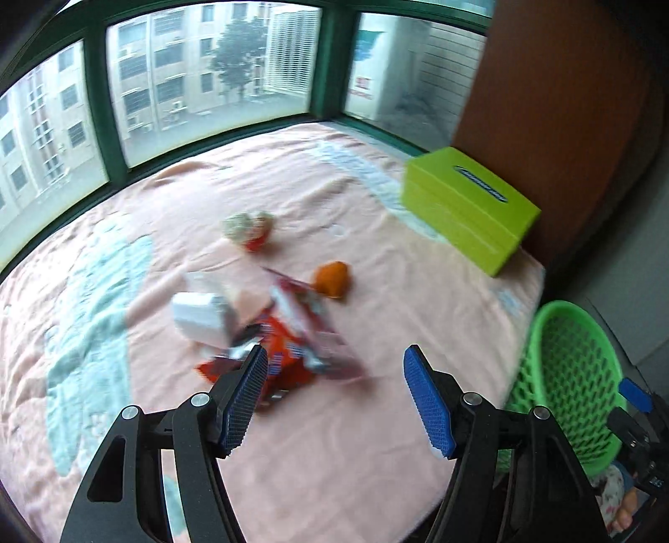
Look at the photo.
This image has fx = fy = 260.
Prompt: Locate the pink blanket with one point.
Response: x=376, y=266

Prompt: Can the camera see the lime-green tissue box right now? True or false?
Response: true

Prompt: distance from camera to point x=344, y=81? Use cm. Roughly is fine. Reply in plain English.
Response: 62 centimeters.

